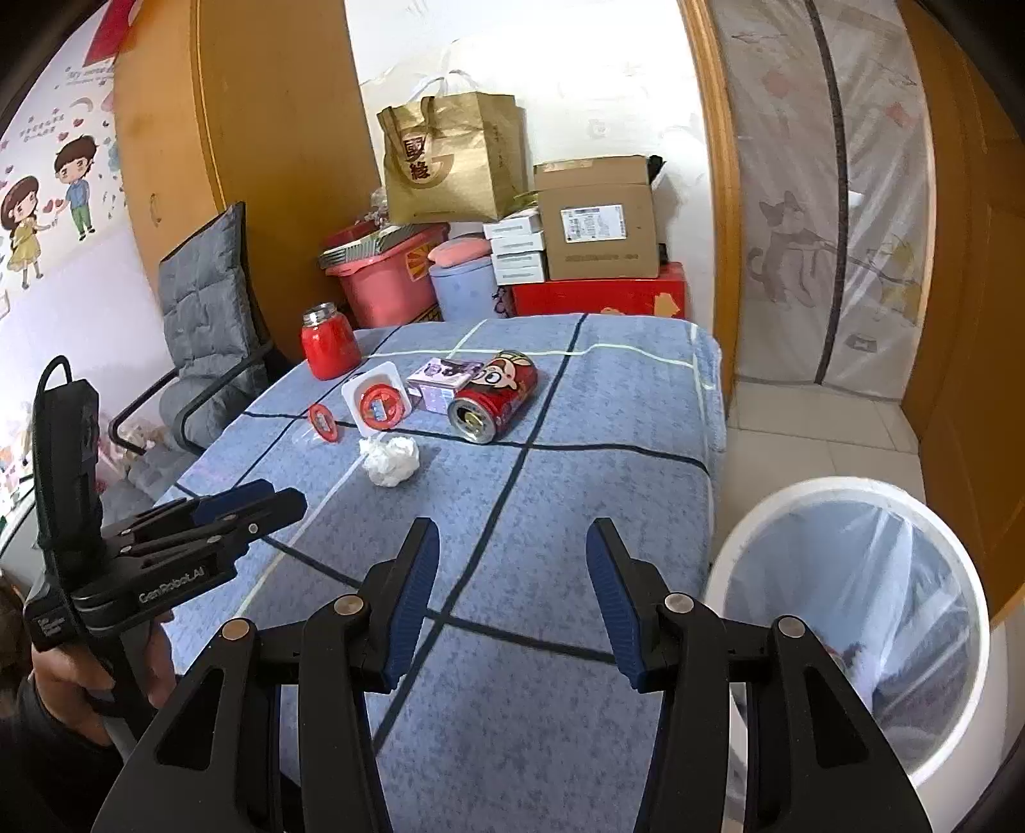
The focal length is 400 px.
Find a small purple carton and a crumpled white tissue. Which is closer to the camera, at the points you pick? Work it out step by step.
Small purple carton: pixel (442, 382), depth ≈ 37.6 cm
Crumpled white tissue: pixel (391, 460), depth ≈ 29.9 cm
Comparison: 29.9 < 37.6
Answer: crumpled white tissue
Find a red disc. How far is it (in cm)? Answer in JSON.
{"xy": [324, 423], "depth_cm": 38.6}
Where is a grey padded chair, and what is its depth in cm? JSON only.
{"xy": [205, 308], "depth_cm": 56.9}
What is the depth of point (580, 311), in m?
0.849
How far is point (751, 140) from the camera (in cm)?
72.4
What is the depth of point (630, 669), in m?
0.068
